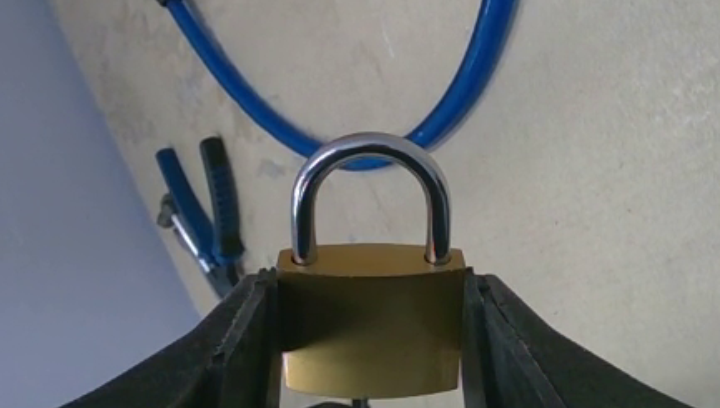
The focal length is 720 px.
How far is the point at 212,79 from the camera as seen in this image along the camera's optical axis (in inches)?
21.36

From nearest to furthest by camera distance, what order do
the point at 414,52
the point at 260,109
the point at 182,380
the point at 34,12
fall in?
the point at 182,380, the point at 414,52, the point at 260,109, the point at 34,12

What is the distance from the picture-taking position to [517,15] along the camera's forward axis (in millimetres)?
301

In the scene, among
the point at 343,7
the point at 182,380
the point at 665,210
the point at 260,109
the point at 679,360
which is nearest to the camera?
the point at 182,380

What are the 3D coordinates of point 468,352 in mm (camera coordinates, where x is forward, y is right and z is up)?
(143, 21, -29)

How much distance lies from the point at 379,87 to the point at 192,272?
0.409m

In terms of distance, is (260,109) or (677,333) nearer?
(677,333)

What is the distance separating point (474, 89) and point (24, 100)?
1.986 feet

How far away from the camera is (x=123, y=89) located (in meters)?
0.695

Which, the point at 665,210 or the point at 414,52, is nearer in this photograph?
the point at 665,210

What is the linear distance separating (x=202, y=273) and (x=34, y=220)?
18.9 centimetres

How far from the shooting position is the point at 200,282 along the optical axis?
729mm

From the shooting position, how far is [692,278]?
0.283 metres

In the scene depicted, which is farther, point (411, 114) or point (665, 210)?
point (411, 114)

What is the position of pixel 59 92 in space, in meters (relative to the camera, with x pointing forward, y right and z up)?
(0.791, -0.328, 0.122)

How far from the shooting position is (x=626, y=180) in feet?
0.953

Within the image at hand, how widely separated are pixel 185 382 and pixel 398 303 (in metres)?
0.057

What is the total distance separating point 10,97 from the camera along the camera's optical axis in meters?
0.767

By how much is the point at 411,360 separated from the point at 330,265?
0.026 m

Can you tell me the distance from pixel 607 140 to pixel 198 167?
40.6 centimetres

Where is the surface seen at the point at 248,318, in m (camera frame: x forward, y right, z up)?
(0.122, -0.018, -0.019)

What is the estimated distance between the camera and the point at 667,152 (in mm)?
271

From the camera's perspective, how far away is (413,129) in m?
0.383
